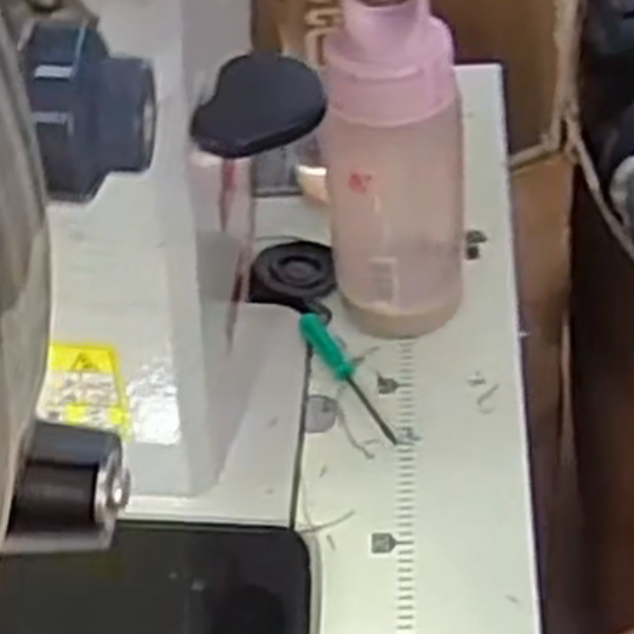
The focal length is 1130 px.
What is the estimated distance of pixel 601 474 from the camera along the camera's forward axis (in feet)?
3.57

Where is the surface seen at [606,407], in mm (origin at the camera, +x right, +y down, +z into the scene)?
(272, 85, 1056)

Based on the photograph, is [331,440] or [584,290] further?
[584,290]

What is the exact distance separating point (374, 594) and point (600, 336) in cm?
57.9

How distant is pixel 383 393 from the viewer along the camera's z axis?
0.59 metres

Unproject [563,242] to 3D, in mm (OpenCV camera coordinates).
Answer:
(190, -57, 874)

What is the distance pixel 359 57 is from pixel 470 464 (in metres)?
0.20

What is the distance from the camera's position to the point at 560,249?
87.7 cm

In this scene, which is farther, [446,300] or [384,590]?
[446,300]

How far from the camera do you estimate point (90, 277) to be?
44.2 cm

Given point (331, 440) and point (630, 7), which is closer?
point (331, 440)

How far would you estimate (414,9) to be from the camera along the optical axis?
20.36 inches

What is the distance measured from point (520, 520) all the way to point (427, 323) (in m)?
0.13

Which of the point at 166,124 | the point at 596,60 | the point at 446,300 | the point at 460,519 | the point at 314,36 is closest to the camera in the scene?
the point at 166,124

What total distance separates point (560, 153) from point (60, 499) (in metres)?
0.69

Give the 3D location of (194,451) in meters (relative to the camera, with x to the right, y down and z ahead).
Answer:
(-0.056, 0.062, 0.516)

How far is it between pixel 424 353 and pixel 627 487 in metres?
0.53

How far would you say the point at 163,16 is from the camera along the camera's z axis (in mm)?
373

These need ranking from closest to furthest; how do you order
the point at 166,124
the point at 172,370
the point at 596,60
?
the point at 166,124 → the point at 172,370 → the point at 596,60

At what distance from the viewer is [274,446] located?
56.5 cm

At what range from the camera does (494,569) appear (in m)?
0.51

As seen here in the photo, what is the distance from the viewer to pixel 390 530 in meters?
0.53

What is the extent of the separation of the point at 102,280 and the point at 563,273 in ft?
1.72
